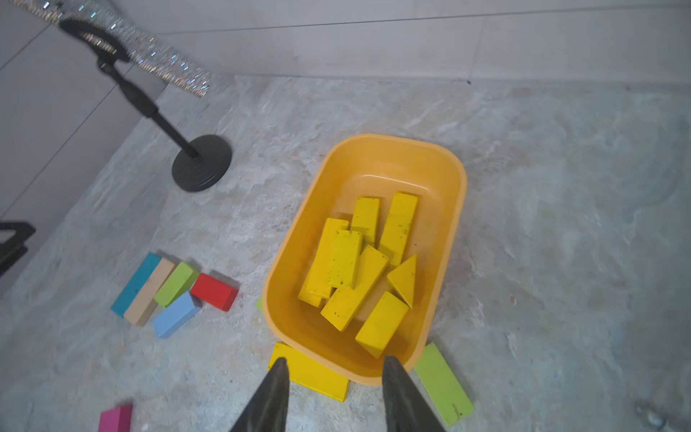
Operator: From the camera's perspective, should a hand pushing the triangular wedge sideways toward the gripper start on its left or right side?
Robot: Right
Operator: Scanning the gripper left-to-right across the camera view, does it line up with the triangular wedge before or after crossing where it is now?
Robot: After
